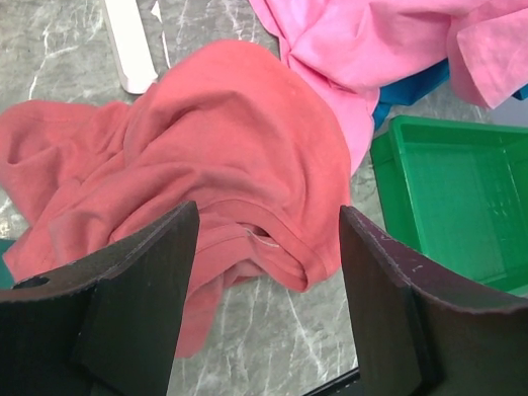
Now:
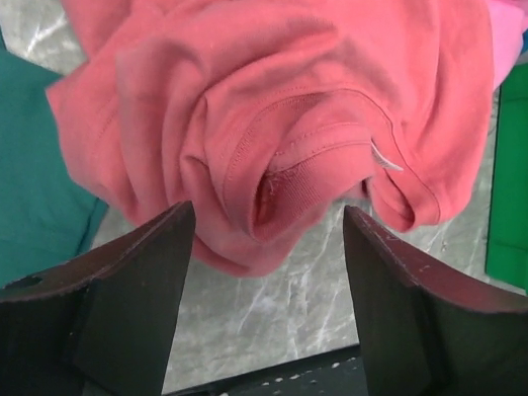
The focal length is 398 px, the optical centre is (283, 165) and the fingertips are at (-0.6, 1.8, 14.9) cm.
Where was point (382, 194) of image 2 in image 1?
[282, 266]
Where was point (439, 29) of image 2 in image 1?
[291, 137]
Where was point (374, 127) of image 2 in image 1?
[256, 219]
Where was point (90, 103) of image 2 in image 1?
[36, 257]
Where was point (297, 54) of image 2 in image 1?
[171, 192]
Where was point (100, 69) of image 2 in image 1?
[40, 233]
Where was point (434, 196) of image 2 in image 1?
[319, 258]
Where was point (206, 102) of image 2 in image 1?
[114, 239]
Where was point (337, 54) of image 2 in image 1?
[202, 183]
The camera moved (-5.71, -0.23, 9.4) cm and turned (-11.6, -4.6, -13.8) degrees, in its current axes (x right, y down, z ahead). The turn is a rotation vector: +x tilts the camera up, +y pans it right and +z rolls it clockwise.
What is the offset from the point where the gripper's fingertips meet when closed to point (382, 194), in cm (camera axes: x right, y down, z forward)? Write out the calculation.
Same point in image 1: (282, 266)
Lens distortion: small
Without the rotation = (282, 266) rotated by (11.6, 4.6, 13.8) degrees = (299, 185)
Shift in x = 299 − 382 = -83 px
Pixels from centre = 299 − 283 = 16 px
Depth = (focal length × move right − pixels from centre × move ahead) ÷ shift = (398 × (-5.71) − 16 × 9.4) ÷ (-83) = (-2272.58 − 150.4) ÷ (-83) = -2422.98 ÷ (-83) = 29.2 cm
Right of the camera = (x − centre x) × depth ÷ focal length = (382 − 283) × 29.2 ÷ 398 = 7.3 cm
Down from the camera = (y − centre y) × depth ÷ focal length = (194 − 165) × 29.2 ÷ 398 = 2.1 cm
Offset = (right, down, depth) − fingertips = (7.3, 2.1, 29.2) − (-0.6, 1.8, 14.9) = (7.9, 0.3, 14.3) cm
Between the fingers? no
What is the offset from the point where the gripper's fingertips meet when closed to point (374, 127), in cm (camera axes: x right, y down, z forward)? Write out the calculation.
Same point in image 1: (256, 219)
Lens distortion: small
Without the rotation = (256, 219) rotated by (11.6, 4.6, 13.8) degrees = (286, 135)
Shift in x = 286 − 374 = -88 px
Pixels from centre = 286 − 283 = 3 px
Depth = (focal length × move right − pixels from centre × move ahead) ÷ shift = (398 × (-5.71) − 3 × 9.4) ÷ (-88) = (-2272.58 − 28.2) ÷ (-88) = -2300.78 ÷ (-88) = 26.1 cm
Right of the camera = (x − centre x) × depth ÷ focal length = (374 − 283) × 26.1 ÷ 398 = 6.0 cm
Down from the camera = (y − centre y) × depth ÷ focal length = (127 − 165) × 26.1 ÷ 398 = -2.5 cm
Offset = (right, down, depth) − fingertips = (6.0, -2.5, 26.1) − (-0.6, 1.8, 14.9) = (6.6, -4.3, 11.2) cm
Between the fingers? no
